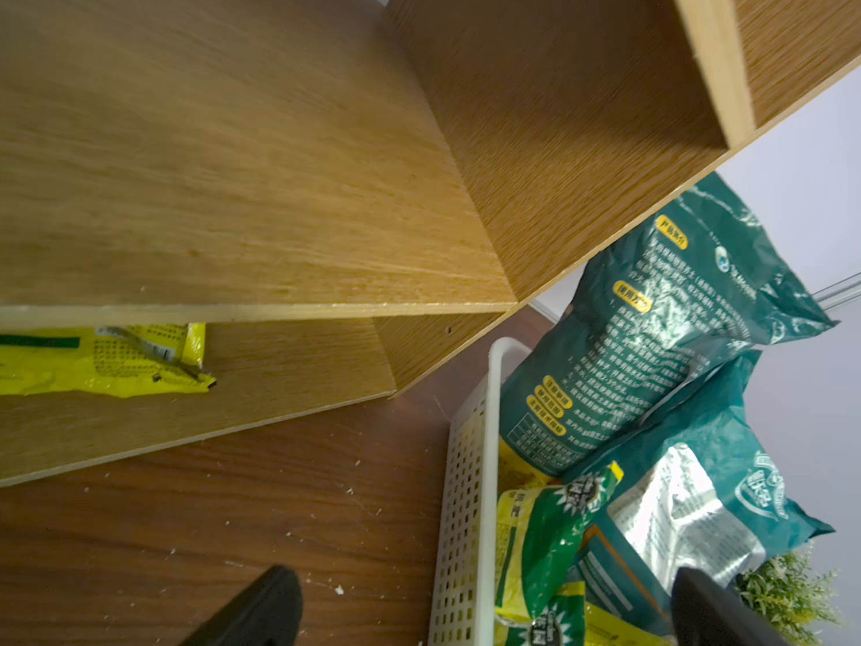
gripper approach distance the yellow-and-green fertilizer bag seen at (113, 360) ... 0.119 metres
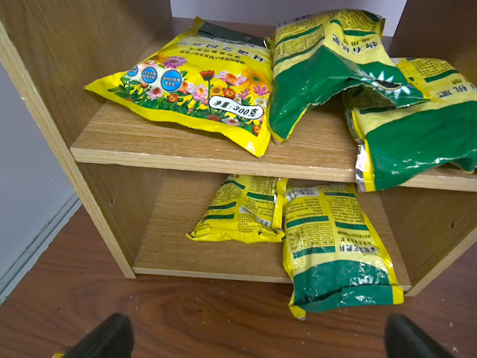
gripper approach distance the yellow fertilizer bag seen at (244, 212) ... 0.168 metres
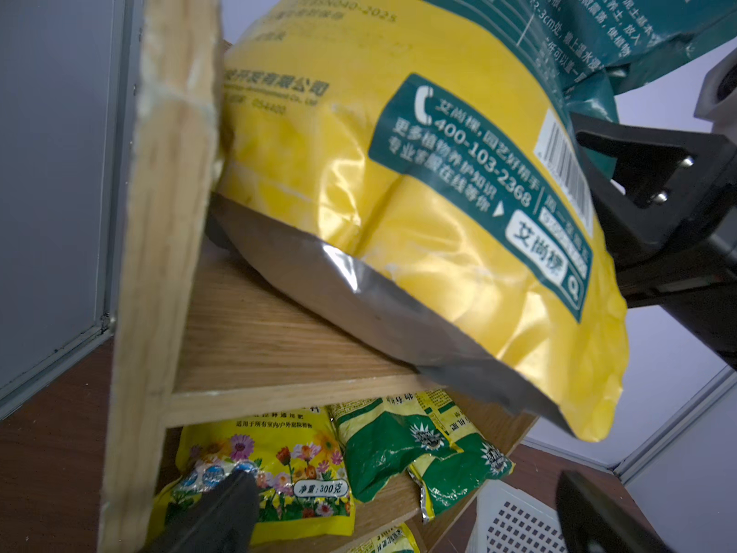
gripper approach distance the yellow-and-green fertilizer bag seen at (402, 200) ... 0.013 metres
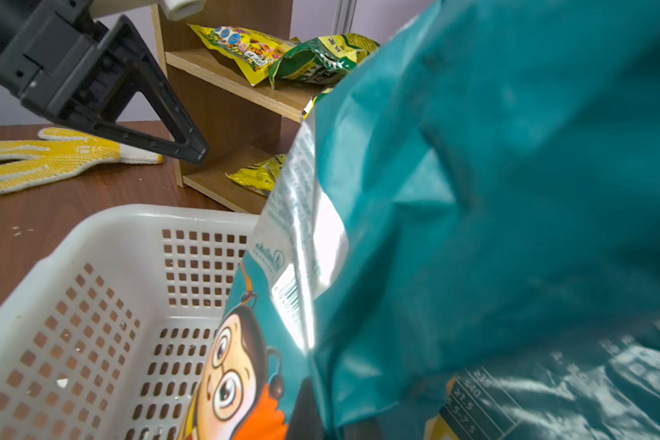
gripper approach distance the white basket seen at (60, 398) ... 0.051 metres
